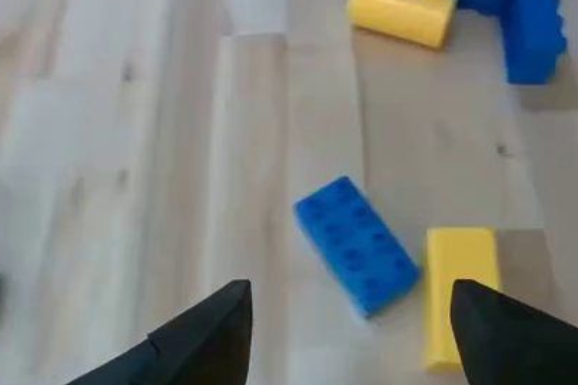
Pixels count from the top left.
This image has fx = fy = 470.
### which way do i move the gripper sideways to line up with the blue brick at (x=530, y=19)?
right

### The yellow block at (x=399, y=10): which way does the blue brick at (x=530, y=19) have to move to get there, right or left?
left

